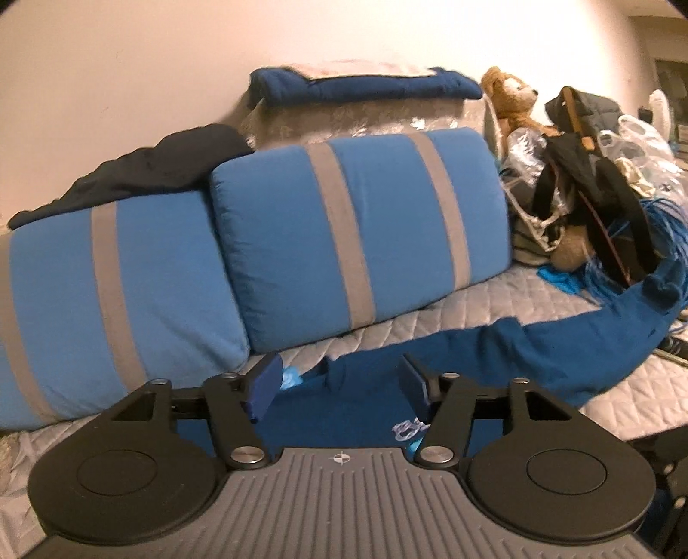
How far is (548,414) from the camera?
73 millimetres

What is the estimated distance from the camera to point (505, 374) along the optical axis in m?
0.375

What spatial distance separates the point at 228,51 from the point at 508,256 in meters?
0.851

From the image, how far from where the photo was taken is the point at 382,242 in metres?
0.528

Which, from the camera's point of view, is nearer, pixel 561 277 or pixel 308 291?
pixel 308 291

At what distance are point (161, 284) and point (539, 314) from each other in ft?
2.030

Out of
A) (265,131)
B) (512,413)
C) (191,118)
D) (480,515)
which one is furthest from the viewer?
(191,118)

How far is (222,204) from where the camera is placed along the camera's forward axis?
0.462 meters

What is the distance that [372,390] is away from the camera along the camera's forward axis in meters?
0.402

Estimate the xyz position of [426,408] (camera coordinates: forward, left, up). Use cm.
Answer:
(9.3, -2.7, -3.8)

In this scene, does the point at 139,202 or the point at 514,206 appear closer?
the point at 139,202

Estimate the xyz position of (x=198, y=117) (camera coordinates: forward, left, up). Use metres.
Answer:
(0.652, 0.352, 0.419)

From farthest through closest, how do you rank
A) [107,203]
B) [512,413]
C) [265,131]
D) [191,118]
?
[191,118]
[265,131]
[107,203]
[512,413]

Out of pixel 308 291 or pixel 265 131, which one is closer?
pixel 308 291

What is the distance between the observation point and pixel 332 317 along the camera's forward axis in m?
0.520

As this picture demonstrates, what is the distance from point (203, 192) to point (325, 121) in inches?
11.43

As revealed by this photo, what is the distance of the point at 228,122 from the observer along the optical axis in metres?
0.688

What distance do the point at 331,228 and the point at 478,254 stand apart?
0.312 m

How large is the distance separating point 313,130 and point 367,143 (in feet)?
0.429

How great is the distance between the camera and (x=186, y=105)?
2.068ft

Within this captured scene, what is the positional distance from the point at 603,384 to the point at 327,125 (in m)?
0.657

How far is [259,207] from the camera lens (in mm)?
470

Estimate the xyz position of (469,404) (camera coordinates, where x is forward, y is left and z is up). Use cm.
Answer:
(8.0, -3.6, -3.3)
